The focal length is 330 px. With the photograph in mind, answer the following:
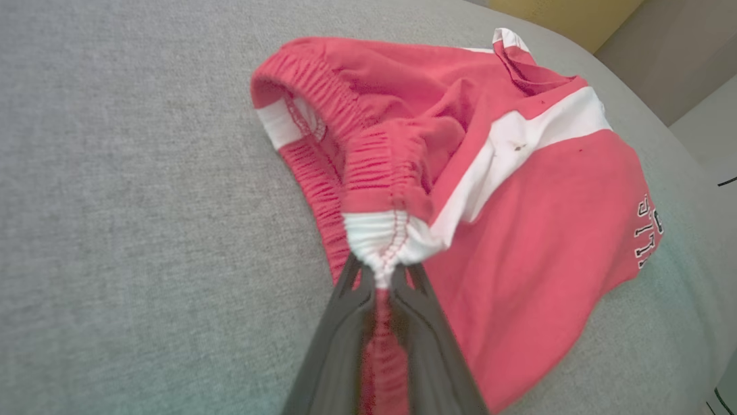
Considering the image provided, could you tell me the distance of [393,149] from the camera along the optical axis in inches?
4.05

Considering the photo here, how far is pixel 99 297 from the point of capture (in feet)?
0.321

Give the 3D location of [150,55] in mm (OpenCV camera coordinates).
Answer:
(-100, -70, 154)

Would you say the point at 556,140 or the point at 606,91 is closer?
the point at 556,140

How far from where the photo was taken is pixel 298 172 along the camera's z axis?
0.465 feet

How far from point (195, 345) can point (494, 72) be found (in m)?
0.234

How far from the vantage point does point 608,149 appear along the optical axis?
0.621 ft

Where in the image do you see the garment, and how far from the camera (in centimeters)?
[523, 199], 15.5 centimeters

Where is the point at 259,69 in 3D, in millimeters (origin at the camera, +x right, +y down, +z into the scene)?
(-41, -53, 129)

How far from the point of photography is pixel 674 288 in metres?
0.233

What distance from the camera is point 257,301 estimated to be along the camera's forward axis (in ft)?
0.375

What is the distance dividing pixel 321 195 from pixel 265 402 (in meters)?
0.076

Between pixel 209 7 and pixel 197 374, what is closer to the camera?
pixel 197 374

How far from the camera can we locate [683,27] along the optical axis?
25.26 inches

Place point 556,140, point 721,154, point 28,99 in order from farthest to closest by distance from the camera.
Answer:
1. point 721,154
2. point 556,140
3. point 28,99

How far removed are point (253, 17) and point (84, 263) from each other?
6.45 inches

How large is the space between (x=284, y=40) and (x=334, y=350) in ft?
0.606

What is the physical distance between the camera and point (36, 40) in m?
0.138
